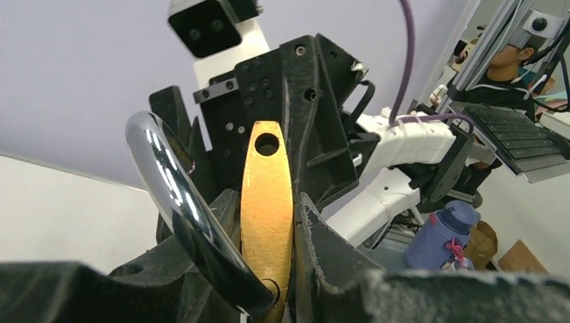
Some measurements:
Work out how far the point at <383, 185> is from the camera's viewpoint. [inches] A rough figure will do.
about 22 in
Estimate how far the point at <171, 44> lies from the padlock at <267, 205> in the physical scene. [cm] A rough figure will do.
about 63 cm
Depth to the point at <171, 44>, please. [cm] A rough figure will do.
about 68 cm
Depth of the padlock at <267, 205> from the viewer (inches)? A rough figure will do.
about 5 in
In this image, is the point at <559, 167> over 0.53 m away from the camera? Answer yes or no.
yes
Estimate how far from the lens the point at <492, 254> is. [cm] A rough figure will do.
about 249 cm
